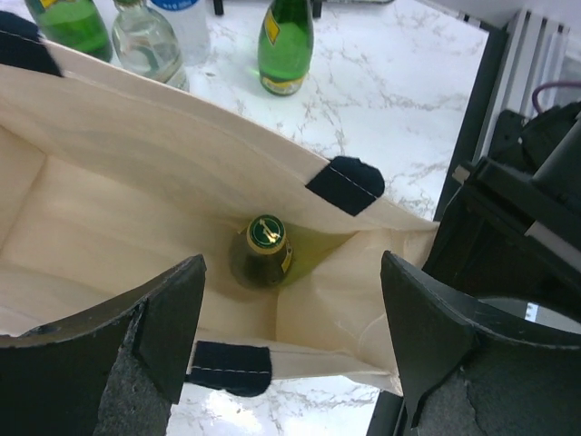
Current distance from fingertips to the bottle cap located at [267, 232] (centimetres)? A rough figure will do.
11 cm
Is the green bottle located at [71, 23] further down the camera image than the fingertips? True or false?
false
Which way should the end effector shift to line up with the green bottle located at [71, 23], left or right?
left
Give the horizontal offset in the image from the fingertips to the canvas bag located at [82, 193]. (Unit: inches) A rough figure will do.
left: 10 in
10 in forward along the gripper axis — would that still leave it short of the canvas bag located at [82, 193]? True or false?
false
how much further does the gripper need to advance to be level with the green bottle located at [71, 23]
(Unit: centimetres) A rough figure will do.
34 cm
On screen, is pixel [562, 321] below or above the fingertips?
below
